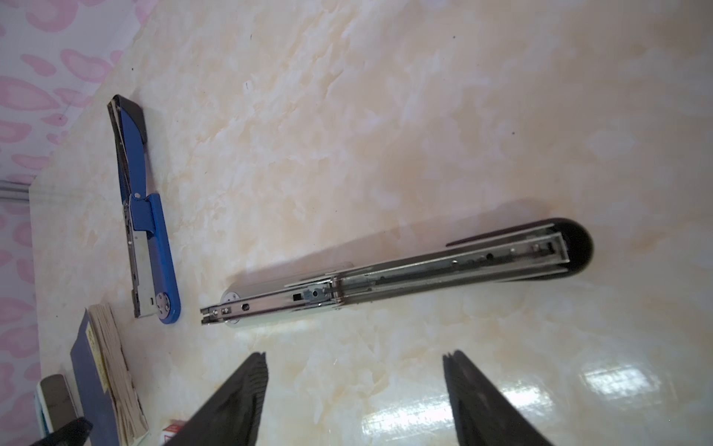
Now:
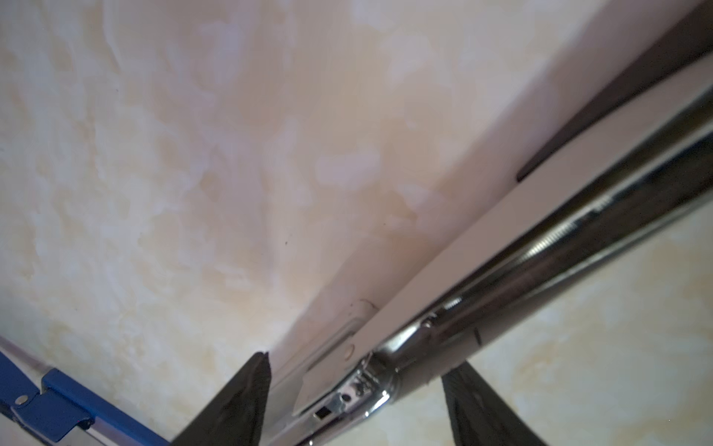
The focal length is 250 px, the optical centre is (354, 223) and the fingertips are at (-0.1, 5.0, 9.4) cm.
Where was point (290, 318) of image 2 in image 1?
[309, 250]
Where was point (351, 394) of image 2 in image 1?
[318, 293]
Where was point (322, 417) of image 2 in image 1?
[295, 300]
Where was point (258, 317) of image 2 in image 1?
[294, 238]
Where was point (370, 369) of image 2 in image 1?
[334, 285]
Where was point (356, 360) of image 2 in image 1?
[329, 274]
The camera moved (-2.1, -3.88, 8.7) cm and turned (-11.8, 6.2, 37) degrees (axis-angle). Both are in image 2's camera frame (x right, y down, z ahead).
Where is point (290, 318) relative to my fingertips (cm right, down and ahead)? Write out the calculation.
In image 1: (309, 250)
Lens distortion: small
With the camera's turn undone = (309, 250) rotated by (11.8, -6.2, -37) degrees = (293, 232)
Shift in y = 232 - 318 = -86 px
Pixels from centre = 232 - 223 = 9 px
Depth = (focal length * move down - pixels from centre * move ahead) / shift = (250 * (-3.88) - 9 * 8.7) / (-86) = (-970 - 78.3) / (-86) = -1048.3 / (-86) = 12.2 cm
Right of the camera ~ -3.1 cm
Down from the camera ~ 4.3 cm
From the fingertips = (right, down, depth) - fingertips = (-3.1, 4.3, 12.2) - (-0.1, 5.0, 9.4) = (-3.0, -0.7, 2.8) cm
Between the fingers? no
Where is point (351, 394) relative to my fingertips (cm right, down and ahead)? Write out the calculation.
In image 1: (318, 293)
Lens distortion: small
With the camera's turn undone = (318, 293) rotated by (11.8, -6.2, -37) degrees = (326, 259)
Shift in y = 259 - 394 = -135 px
Pixels from centre = 259 - 223 = 36 px
Depth = (focal length * move down - pixels from centre * move ahead) / shift = (250 * (-3.88) - 36 * 8.7) / (-135) = (-970 - 313.2) / (-135) = -1283.2 / (-135) = 9.5 cm
Right of the camera ~ -0.1 cm
Down from the camera ~ 6.1 cm
From the fingertips = (right, down, depth) - fingertips = (-0.1, 6.1, 9.5) - (-0.1, 5.0, 9.4) = (0.0, 1.1, 0.1) cm
Between the fingers? yes
